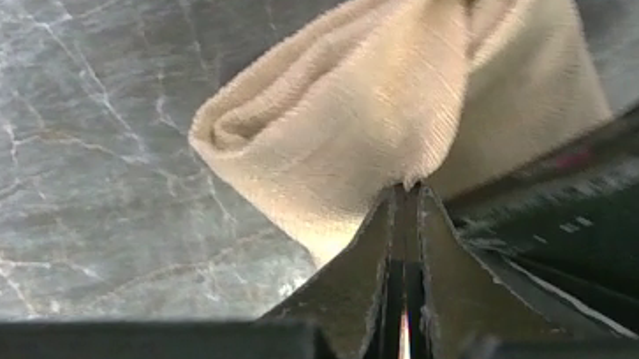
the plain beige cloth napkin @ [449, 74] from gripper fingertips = 2.9 cm
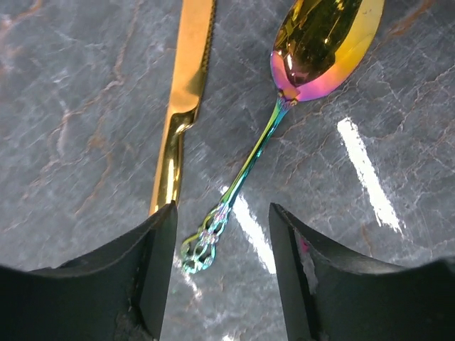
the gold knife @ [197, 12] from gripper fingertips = 11.0 cm
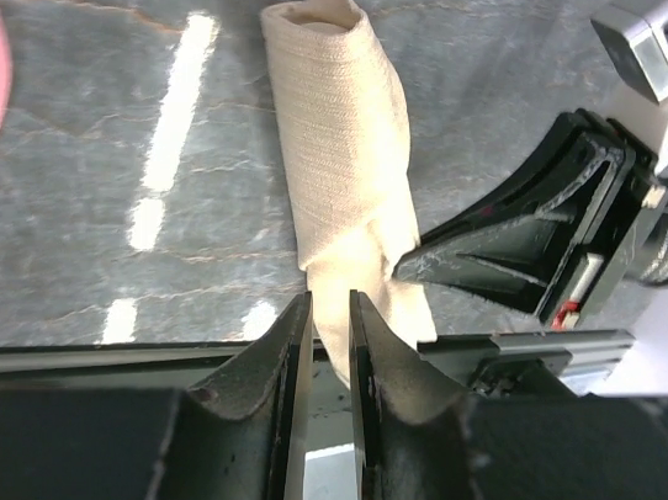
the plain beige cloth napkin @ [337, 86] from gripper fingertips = 11.6 cm
